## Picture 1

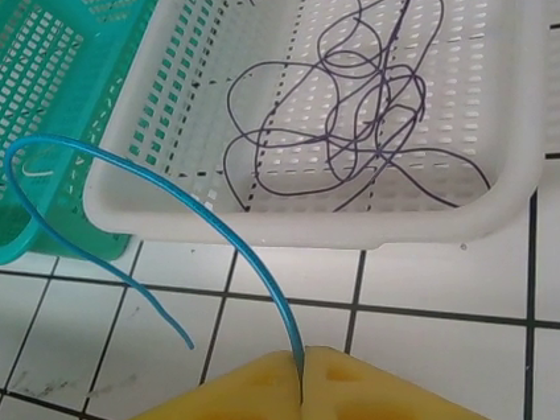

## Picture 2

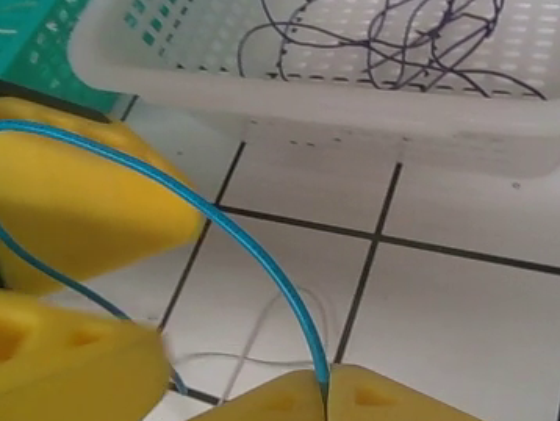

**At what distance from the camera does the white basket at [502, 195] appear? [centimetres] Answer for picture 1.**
Roughly 19.8 cm

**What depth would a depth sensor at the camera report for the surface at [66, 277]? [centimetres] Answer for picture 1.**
Roughly 46.9 cm

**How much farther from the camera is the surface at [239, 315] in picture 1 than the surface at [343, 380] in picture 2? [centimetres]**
27.7 cm

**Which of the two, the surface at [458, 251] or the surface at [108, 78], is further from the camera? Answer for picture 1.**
The surface at [108, 78]

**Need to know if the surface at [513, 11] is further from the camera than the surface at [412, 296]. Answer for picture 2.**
Yes

